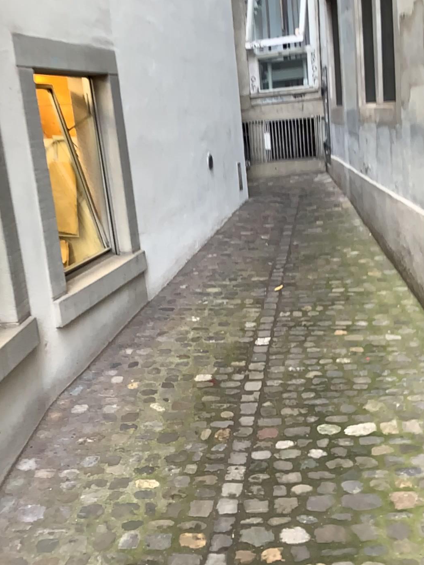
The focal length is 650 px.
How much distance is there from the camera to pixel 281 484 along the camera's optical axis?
2534 millimetres

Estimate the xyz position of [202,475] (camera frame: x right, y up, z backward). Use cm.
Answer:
(-4, -77, -265)

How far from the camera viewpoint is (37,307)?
10.2 ft

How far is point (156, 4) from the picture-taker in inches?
191

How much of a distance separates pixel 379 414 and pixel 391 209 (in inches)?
80.3

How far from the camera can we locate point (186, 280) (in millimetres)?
4844

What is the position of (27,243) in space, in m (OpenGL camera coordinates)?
(-0.85, 0.18, -3.02)

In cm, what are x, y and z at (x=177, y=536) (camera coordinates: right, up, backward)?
(-12, -89, -233)

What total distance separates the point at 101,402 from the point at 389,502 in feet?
4.94

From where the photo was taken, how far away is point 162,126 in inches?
192

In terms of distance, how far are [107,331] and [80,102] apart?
57.9 inches

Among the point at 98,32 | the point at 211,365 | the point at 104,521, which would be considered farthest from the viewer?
the point at 98,32

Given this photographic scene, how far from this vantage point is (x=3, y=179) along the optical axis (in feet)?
9.39

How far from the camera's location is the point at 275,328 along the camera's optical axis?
3.90m

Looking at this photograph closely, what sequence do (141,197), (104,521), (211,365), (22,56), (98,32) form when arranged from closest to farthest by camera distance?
(104,521)
(22,56)
(211,365)
(98,32)
(141,197)

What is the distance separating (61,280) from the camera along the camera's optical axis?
349 cm

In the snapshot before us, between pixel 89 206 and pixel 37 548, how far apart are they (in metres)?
2.37

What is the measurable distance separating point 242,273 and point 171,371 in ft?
5.06

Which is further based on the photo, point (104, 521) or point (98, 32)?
point (98, 32)

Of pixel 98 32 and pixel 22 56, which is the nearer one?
pixel 22 56

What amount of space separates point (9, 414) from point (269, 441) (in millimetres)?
1121

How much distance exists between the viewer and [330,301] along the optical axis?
13.9 ft

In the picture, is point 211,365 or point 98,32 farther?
point 98,32
